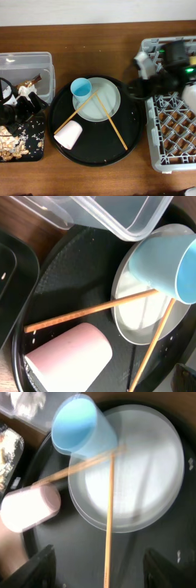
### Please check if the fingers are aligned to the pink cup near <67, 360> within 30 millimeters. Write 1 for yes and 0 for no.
0

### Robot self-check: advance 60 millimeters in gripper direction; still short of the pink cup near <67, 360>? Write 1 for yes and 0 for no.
1

